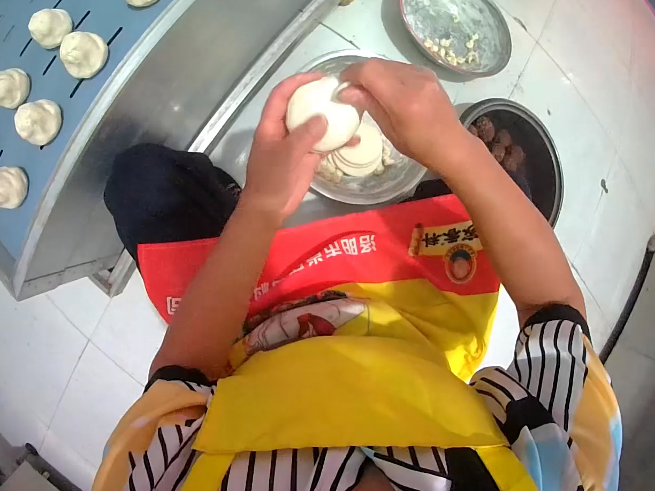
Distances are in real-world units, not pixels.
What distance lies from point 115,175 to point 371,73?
358 millimetres

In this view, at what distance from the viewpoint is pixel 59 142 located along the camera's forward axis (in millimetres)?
342

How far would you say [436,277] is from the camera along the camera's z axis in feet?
1.582

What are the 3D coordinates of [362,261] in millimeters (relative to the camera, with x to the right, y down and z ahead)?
(55, 25, 519)

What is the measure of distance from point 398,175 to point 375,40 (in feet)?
1.350

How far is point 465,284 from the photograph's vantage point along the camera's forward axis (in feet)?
1.506

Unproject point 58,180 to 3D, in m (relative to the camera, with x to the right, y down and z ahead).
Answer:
(-0.337, -0.078, 0.304)

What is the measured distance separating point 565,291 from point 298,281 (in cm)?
35.8

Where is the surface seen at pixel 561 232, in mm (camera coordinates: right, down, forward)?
(894, -36, 1012)

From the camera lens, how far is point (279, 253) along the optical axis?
525mm

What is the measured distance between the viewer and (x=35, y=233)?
12.12 inches

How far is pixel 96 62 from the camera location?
0.999ft

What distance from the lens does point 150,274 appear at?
1.282ft

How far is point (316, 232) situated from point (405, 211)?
15.2 centimetres

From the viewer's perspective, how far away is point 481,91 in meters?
0.875

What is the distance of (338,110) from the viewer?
0.853ft

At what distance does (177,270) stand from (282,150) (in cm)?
21.2

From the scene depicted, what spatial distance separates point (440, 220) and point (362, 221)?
0.432 ft
